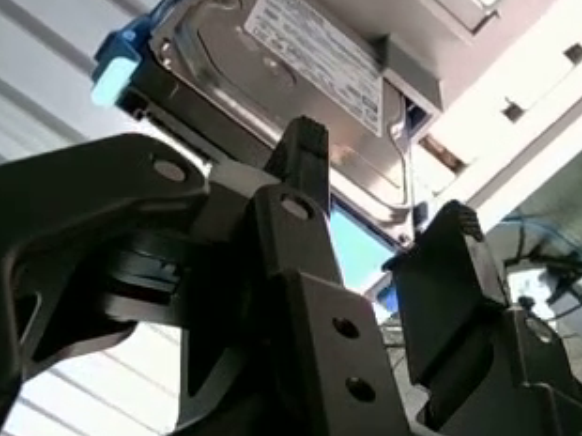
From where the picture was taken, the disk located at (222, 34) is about 23.8 cm away.
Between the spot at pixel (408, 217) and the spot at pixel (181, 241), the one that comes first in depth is the spot at pixel (181, 241).
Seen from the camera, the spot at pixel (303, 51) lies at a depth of 27.3 cm.
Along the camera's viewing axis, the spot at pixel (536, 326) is 12.0 cm out.
